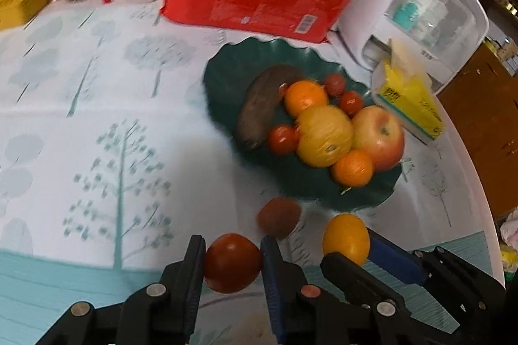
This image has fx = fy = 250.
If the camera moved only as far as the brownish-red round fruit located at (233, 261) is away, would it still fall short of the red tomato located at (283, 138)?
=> Yes.
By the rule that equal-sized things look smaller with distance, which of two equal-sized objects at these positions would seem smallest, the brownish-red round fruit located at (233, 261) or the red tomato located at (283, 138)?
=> The red tomato.
